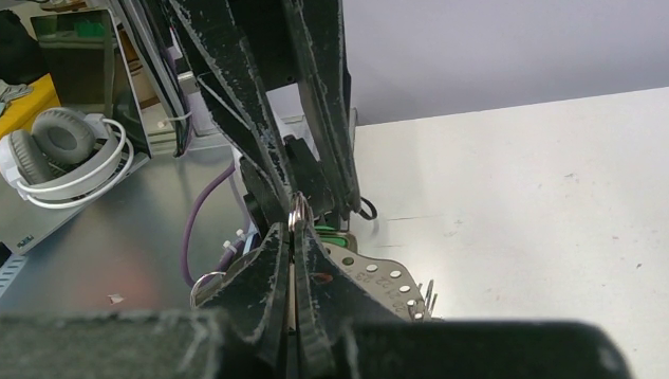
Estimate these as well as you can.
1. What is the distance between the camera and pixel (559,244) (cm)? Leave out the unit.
47.2
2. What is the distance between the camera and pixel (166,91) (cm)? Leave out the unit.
71.6
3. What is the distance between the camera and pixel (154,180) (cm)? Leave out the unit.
70.7
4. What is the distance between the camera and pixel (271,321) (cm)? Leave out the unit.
7.3
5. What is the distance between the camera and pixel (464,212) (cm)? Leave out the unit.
52.9
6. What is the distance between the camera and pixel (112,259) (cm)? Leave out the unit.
58.1
